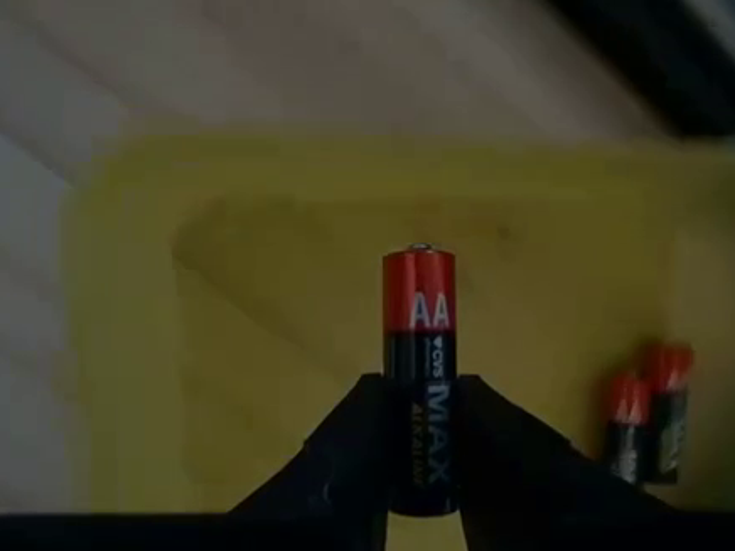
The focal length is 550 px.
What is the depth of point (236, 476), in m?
0.179
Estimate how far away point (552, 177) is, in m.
0.185
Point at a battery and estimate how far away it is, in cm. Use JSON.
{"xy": [418, 268], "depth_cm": 9.8}
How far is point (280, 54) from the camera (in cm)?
16.5
